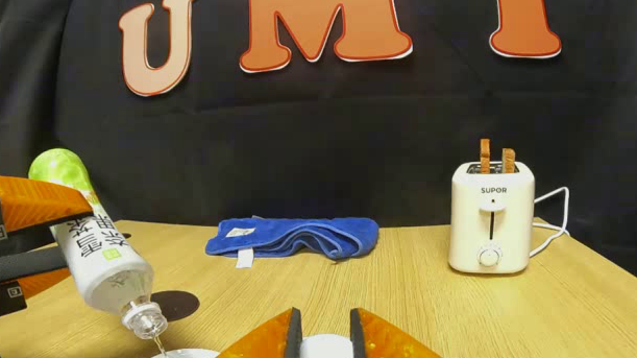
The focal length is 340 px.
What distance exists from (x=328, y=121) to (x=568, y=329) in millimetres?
535

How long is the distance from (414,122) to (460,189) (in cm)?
21.2

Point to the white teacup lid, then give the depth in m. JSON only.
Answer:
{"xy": [326, 353], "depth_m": 0.116}

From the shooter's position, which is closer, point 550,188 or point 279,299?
point 279,299

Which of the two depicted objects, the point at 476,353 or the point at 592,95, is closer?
the point at 476,353

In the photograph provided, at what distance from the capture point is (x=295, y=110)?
24.77 inches

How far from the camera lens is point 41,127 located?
777mm

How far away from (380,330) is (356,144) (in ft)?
1.656

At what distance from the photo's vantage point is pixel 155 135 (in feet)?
2.447

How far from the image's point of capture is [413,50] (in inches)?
21.03

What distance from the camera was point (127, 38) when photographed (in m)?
0.730

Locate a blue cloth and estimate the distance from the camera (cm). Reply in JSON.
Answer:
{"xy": [292, 237], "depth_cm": 57.6}

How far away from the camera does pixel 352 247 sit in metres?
0.525

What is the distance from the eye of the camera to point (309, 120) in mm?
626

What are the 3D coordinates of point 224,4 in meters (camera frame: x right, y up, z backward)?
(-0.214, 0.444, -0.638)

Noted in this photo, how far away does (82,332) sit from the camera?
29.8 cm

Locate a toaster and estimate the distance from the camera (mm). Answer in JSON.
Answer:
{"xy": [492, 216], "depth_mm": 365}

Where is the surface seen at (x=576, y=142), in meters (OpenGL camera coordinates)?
(0.461, 0.068, -0.464)

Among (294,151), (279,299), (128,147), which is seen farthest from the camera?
(128,147)

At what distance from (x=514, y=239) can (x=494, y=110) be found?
27.8cm
